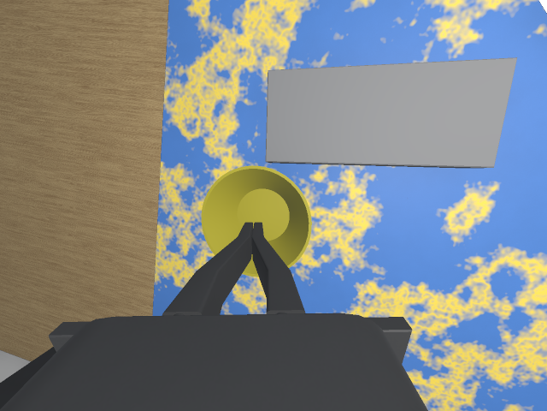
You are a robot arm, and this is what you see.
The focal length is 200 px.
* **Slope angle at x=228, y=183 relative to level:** 61 degrees
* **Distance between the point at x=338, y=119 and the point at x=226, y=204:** 13 cm
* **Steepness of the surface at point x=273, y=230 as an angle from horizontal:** 0 degrees
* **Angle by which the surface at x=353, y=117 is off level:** 0 degrees
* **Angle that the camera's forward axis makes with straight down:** 14 degrees
